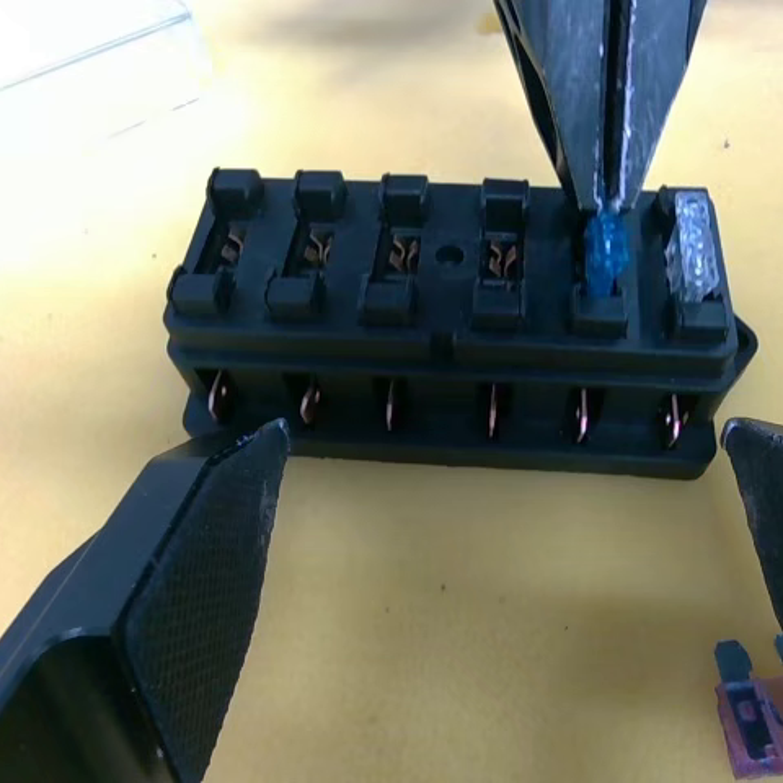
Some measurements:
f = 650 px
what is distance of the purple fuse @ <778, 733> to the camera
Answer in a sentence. The estimated depth of the purple fuse @ <778, 733> from the camera is 85 mm.
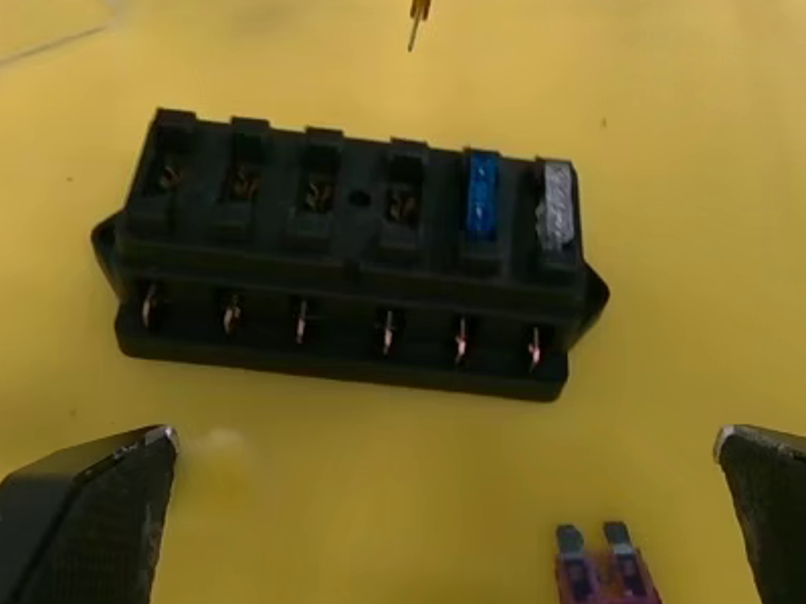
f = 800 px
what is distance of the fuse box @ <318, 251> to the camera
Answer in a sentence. The estimated depth of the fuse box @ <318, 251> from the camera is 145 mm.
